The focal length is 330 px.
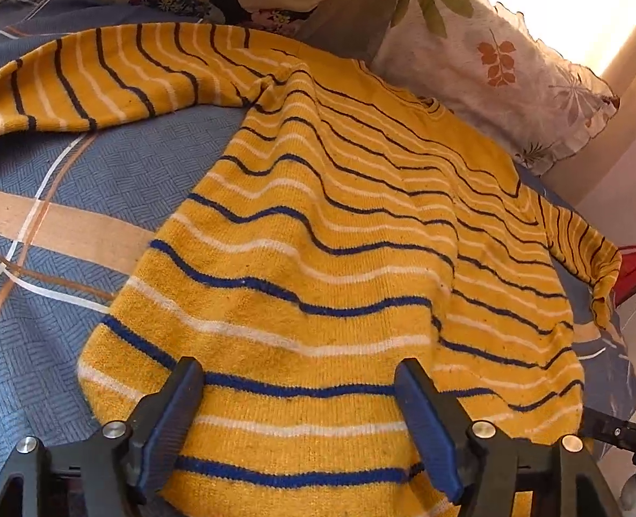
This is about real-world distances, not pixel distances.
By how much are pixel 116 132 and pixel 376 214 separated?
18.1 centimetres

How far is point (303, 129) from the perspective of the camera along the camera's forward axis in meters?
0.209

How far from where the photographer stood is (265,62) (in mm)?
275

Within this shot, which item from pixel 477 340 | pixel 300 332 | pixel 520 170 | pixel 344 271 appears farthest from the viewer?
pixel 520 170

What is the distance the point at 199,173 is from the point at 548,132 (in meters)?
0.600

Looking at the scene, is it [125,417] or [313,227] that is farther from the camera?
[313,227]

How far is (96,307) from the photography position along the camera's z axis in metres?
0.117

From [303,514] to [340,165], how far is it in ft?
0.705

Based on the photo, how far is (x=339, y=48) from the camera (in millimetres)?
440

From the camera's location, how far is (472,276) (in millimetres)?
242

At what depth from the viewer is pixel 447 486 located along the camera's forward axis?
0.061 metres

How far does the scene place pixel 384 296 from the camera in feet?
0.534

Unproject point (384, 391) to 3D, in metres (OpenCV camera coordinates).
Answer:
(0.028, 0.054, 0.127)

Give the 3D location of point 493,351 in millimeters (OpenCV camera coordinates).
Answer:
(125, 64, 205)

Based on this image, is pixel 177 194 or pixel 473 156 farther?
pixel 473 156

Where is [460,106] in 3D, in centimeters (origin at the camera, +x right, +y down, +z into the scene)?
(23.2, -24.6, 46.2)

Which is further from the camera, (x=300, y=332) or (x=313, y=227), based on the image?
(x=313, y=227)

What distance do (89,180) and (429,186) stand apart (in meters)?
0.249

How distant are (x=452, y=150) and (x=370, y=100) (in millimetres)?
112

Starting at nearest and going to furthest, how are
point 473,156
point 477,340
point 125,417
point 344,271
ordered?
1. point 125,417
2. point 344,271
3. point 477,340
4. point 473,156

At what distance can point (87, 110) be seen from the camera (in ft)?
0.560

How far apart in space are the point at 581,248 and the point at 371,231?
511 mm

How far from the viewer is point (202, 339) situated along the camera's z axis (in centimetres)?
12.0
